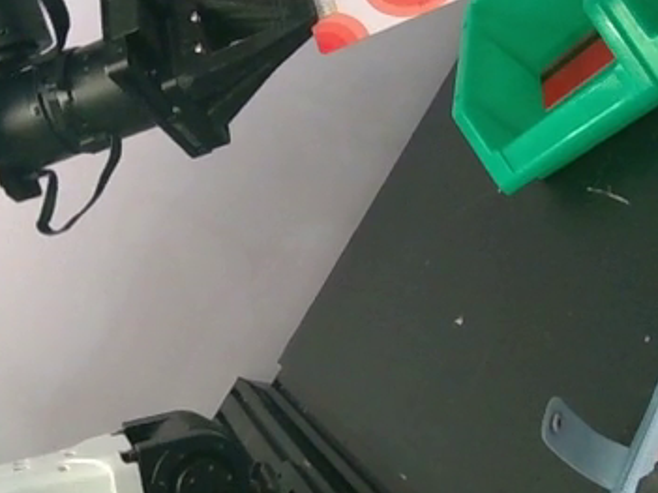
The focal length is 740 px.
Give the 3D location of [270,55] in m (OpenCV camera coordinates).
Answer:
(-0.031, -0.101, 0.385)

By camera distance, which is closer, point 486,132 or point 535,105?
point 486,132

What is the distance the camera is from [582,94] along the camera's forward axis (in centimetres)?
46.4

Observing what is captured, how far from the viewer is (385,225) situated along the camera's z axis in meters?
0.71

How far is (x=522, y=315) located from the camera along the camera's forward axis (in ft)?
1.55

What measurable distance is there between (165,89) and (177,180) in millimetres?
384

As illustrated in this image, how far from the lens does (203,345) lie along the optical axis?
780 mm

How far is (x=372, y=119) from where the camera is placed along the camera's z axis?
32.25 inches

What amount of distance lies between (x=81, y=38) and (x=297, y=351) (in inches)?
14.69

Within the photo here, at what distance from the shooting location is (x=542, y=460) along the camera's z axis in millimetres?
395

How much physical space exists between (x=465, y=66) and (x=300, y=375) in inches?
12.48

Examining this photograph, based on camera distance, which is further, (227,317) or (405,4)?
(227,317)

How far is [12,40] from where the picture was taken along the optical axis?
0.39 meters

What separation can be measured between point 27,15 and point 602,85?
0.34 m

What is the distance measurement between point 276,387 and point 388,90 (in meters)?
0.35

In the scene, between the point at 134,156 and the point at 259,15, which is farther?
the point at 134,156

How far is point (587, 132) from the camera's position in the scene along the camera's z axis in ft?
1.53

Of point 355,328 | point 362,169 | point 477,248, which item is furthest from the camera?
point 362,169

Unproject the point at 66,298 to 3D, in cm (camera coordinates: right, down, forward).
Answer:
(-26.6, 5.3, 72.4)

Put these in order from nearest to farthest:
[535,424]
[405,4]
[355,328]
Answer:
1. [405,4]
2. [535,424]
3. [355,328]

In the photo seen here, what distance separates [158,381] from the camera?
2.518 feet

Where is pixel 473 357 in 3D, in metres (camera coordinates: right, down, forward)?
(0.094, 0.073, 0.490)

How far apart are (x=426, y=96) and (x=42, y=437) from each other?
55.8 centimetres
